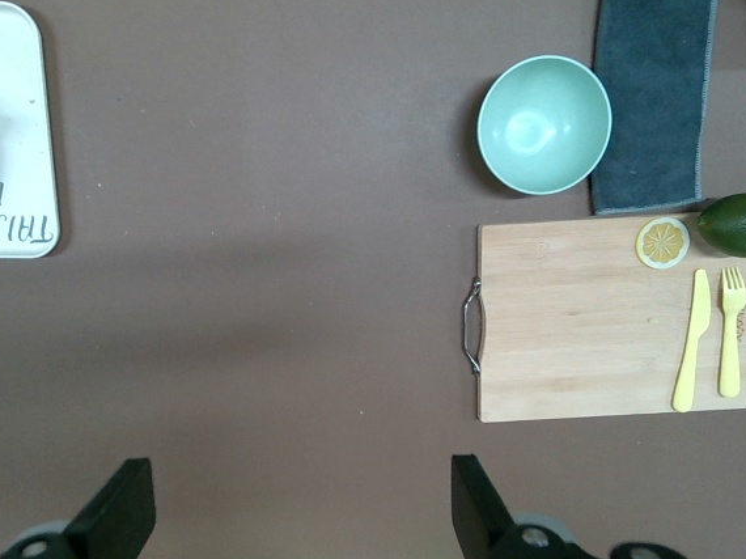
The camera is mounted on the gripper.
Question: I need the width of the lemon slice.
Answer: 5.9 cm.

Question: Range to the lemon slice?
Answer: 55.7 cm.

